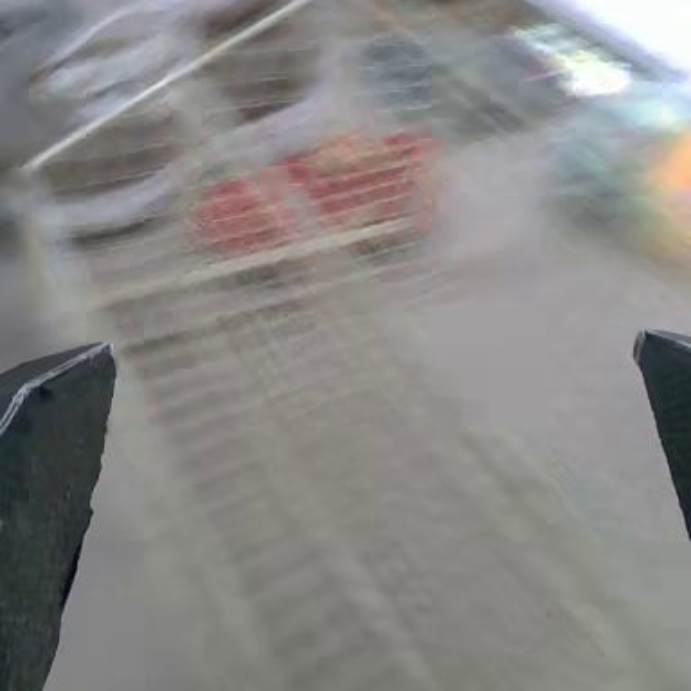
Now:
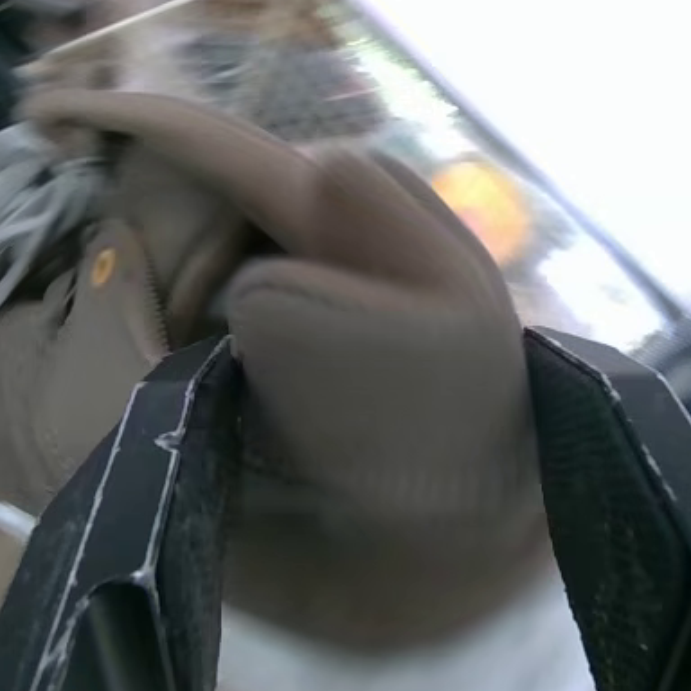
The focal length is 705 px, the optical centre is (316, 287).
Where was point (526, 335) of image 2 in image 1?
on the gripper
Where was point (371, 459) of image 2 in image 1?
out of view
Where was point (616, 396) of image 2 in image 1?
on the gripper
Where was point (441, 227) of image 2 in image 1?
moved
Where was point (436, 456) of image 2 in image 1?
out of view
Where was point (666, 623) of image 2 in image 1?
on the gripper
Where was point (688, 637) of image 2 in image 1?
on the gripper
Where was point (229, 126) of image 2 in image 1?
moved
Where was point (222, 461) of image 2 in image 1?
on the gripper
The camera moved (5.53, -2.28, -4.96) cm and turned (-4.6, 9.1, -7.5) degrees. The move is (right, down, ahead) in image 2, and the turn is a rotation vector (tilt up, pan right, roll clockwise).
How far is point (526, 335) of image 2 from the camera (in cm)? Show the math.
In image 1: it moves with the camera, so can't triangulate
Depth ≈ 9.1 cm
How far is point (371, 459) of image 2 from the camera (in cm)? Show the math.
In image 1: out of view, so can't triangulate
Depth ≈ 8.4 cm
